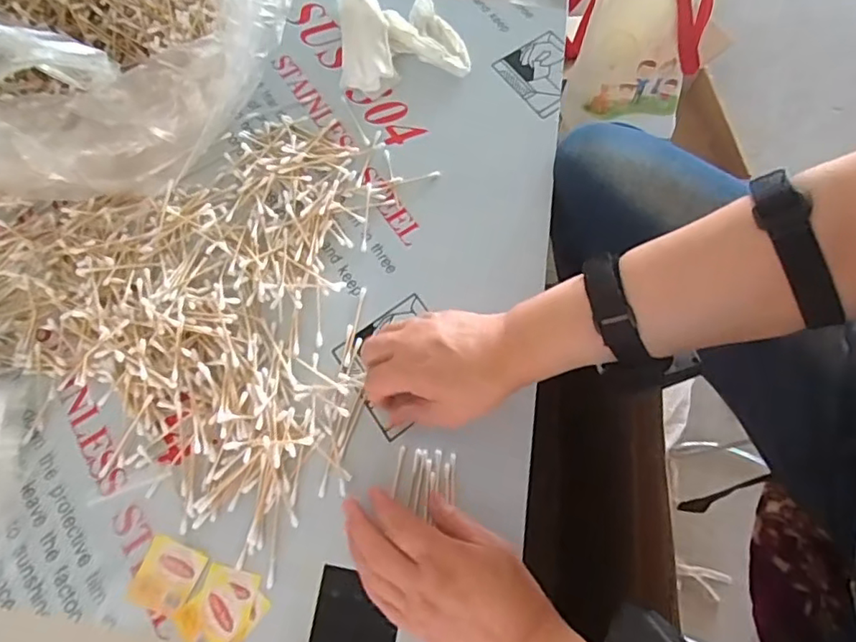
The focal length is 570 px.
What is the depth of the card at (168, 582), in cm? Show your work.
Edges: (187, 546), (151, 615)
True size: about 5.8 cm
Size in the image = sqrt((187 - 151)^2 + (615 - 546)^2) = 78 px
Distance from the camera = focal length * true size / size in the image = 570 * 5.8 / 78 = 42.4 cm
